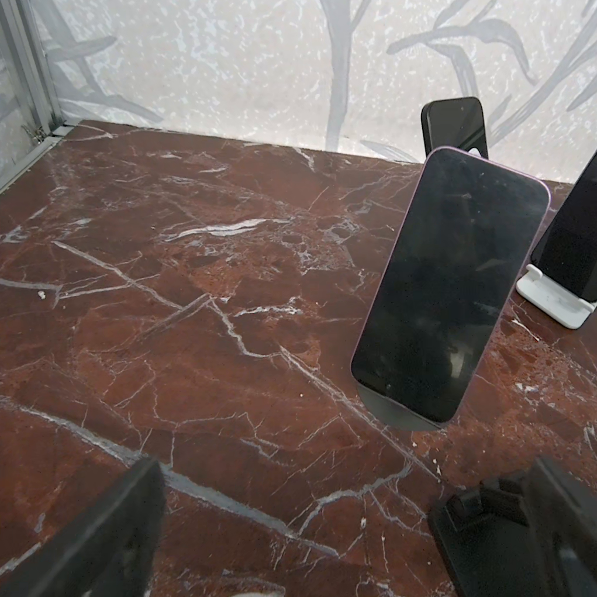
Operator: With y growing downward, would a filter keeping objects whose y is smaller than the y of the purple-edged phone @ 451,284 keep the dark phone @ 454,123?
A) yes B) no
Robot: A)
Operator: Which half of the photo should I crop off to keep the dark phone @ 454,123, right or left?
A) right B) left
Robot: B)
